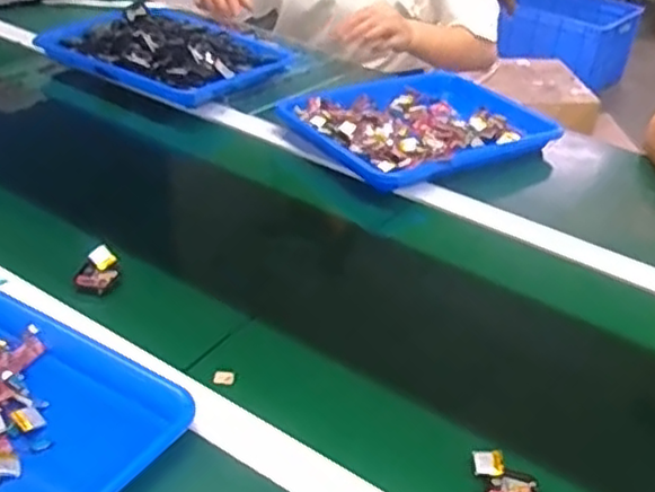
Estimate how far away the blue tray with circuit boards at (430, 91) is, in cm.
102.8
